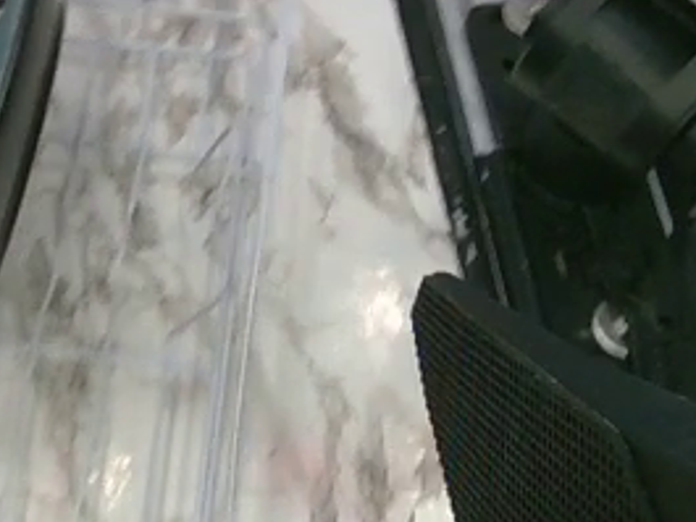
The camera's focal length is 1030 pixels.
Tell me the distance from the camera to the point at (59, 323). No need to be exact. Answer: 491 millimetres
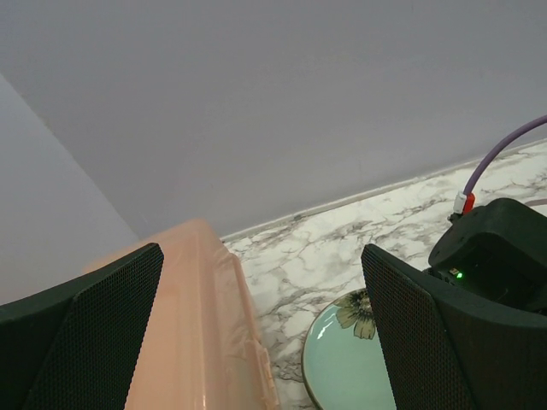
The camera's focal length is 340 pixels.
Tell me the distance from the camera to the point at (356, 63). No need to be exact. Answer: 573 millimetres
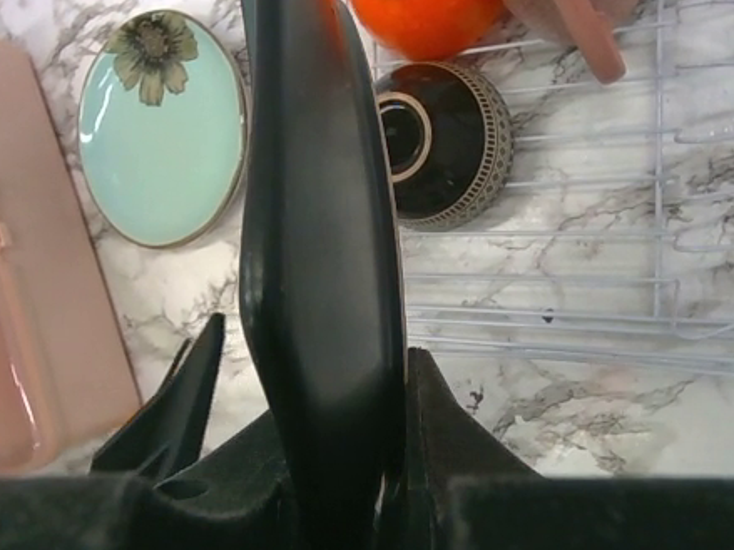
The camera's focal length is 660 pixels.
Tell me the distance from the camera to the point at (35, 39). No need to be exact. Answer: 685 millimetres
